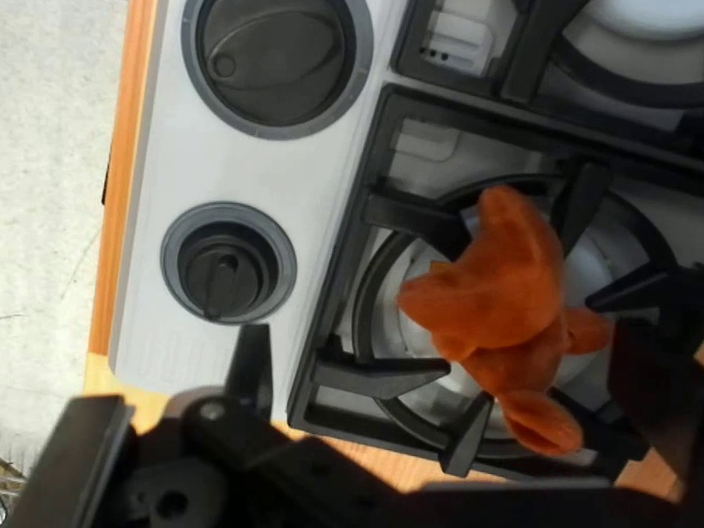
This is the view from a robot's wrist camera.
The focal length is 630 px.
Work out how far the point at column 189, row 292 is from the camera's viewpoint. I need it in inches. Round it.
9 inches

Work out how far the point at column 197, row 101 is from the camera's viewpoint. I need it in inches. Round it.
8 inches

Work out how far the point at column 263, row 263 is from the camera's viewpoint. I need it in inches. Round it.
8 inches

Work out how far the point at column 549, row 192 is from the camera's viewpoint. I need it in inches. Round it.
8 inches

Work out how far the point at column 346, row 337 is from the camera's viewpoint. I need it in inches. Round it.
9 inches

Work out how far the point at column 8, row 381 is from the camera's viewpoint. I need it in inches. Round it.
37 inches

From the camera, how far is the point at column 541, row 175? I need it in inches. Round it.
8 inches

